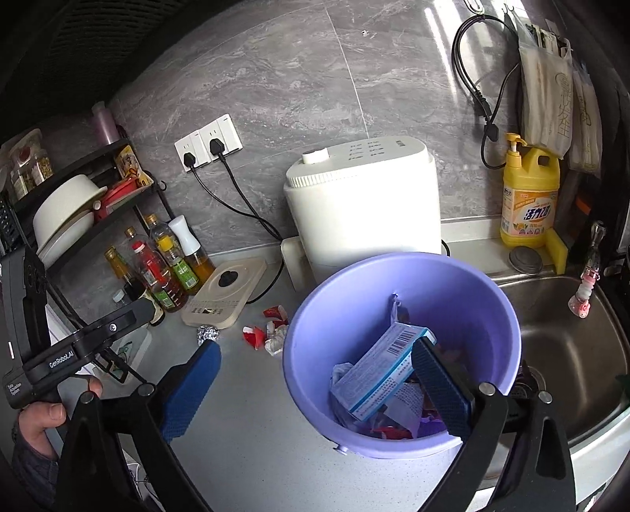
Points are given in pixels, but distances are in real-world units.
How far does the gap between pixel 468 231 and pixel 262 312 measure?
485 millimetres

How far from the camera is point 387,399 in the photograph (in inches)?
7.59

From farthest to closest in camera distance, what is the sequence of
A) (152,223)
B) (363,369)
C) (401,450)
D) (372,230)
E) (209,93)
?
(152,223)
(209,93)
(372,230)
(363,369)
(401,450)

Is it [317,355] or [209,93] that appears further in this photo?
[209,93]

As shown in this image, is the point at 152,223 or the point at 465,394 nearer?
the point at 465,394

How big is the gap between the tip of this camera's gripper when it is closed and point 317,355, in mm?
109

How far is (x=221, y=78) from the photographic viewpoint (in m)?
0.359

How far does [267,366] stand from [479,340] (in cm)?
31.8

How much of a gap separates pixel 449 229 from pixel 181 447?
2.197ft

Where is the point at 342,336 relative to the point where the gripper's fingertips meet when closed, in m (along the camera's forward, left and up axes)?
(0.135, -0.030, -0.038)

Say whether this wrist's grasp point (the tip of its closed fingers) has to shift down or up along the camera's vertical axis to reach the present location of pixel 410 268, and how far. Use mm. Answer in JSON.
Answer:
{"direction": "up", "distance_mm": 38}

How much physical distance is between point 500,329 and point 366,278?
0.146 metres

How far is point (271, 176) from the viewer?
496 mm

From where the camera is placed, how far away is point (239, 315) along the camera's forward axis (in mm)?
504

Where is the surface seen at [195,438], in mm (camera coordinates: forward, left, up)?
(285, 192, -271)

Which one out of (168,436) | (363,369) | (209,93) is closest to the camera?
(168,436)

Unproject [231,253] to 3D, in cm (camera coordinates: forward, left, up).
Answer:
(65.2, 23.4, 4.8)

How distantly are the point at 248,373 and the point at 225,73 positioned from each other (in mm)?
586

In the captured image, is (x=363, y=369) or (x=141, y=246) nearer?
(x=363, y=369)

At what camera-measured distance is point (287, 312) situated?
46.9 cm

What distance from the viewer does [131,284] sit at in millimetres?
500

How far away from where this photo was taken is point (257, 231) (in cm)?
59.6

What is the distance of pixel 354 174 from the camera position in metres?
0.237

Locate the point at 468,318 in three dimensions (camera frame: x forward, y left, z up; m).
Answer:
(0.206, -0.155, -0.049)

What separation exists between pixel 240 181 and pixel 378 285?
414mm

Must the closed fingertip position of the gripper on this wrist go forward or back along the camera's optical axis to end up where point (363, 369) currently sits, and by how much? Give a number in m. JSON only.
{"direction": "forward", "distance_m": 0.097}

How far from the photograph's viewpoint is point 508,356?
123 mm
